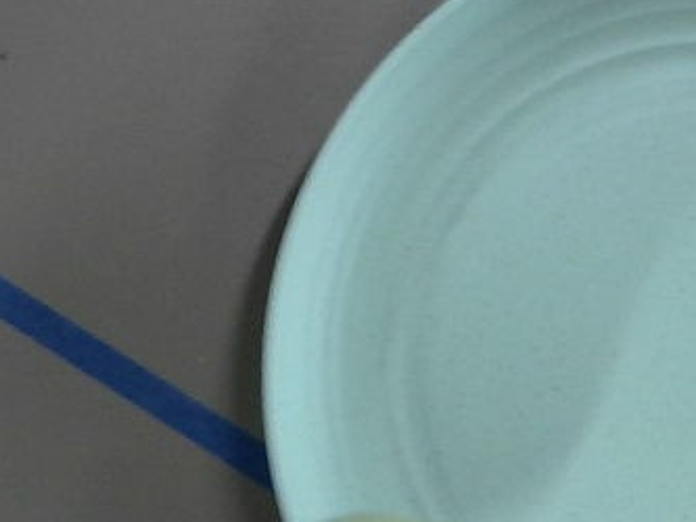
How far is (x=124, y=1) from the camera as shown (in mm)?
266

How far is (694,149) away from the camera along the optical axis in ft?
0.85

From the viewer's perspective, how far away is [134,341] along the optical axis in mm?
273

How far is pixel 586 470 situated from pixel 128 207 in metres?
0.14

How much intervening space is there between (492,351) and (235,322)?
7.1cm

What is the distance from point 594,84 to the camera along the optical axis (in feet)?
0.84

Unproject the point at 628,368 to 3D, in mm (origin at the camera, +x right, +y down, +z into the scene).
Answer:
(74, 28, 263)

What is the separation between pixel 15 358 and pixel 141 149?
0.07 metres

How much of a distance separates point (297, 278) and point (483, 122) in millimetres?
64

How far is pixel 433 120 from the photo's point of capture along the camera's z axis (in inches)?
9.85

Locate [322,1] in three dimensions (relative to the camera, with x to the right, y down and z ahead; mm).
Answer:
(-7, -73, 266)

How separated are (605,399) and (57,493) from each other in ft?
0.51

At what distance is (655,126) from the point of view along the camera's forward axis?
25.9cm

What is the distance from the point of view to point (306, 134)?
0.27 metres

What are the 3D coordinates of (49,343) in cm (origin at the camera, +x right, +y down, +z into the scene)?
(-8.4, 2.3, 27.1)

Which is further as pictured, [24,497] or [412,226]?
[24,497]

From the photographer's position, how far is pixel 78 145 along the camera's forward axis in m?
0.27

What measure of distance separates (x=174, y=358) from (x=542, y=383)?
0.10m

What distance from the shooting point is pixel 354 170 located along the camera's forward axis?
0.25 meters

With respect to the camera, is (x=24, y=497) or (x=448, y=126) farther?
(x=24, y=497)
